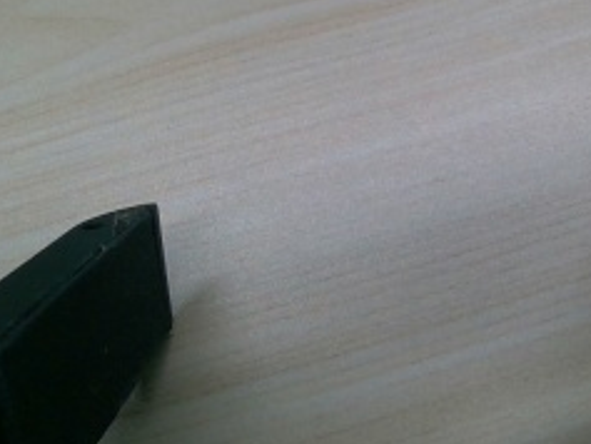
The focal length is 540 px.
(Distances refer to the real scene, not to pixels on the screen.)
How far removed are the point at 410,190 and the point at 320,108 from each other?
2.8 cm

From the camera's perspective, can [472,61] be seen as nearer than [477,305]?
No

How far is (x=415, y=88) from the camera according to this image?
0.385 feet

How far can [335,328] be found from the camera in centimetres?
10.0

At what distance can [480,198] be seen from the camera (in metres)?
0.105

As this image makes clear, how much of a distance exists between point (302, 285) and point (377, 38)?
0.062 meters

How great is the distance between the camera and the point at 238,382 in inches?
3.91

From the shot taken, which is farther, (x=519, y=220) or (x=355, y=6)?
(x=355, y=6)

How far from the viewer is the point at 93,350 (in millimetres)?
74

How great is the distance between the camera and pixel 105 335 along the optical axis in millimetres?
77

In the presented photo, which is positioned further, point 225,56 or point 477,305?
point 225,56

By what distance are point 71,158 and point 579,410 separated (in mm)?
112

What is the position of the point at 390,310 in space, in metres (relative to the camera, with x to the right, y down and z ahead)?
(0.018, 0.016, 0.099)

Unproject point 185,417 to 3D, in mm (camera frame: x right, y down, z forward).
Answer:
(-18, 34, 99)

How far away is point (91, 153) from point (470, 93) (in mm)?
83

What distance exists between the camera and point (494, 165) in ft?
0.350

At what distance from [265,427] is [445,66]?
0.084m

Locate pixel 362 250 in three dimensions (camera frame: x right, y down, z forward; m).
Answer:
(0.013, 0.006, 0.104)

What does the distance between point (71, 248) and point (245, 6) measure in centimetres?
8.3

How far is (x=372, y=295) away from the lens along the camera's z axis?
101mm

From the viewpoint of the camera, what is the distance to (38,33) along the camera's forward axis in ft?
0.458
